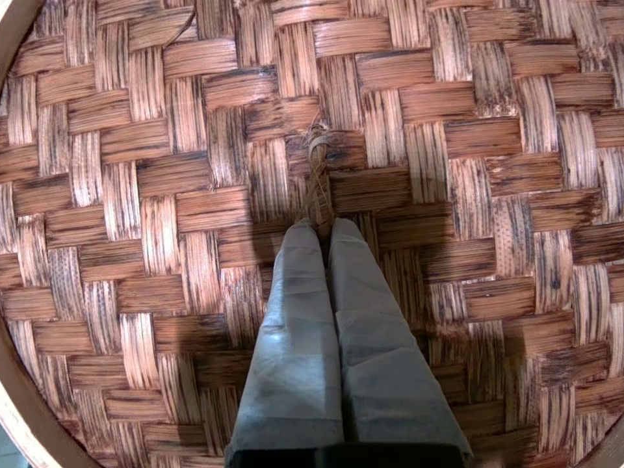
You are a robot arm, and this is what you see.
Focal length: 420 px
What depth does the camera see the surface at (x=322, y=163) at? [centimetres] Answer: Close to 14.2 cm.
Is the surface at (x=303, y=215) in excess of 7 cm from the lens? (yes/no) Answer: yes
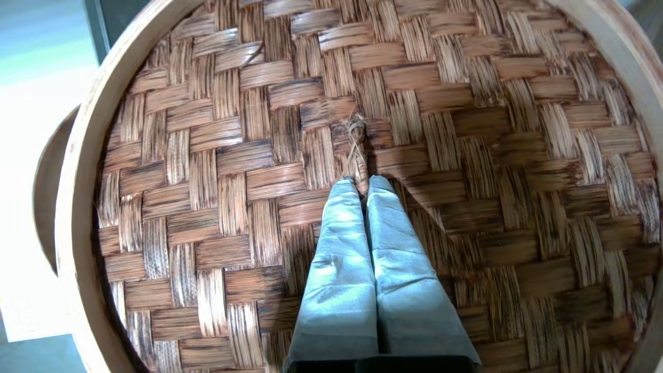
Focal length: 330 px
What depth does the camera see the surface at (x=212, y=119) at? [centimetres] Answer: Close to 17.7 cm.
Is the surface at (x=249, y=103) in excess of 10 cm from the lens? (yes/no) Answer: yes
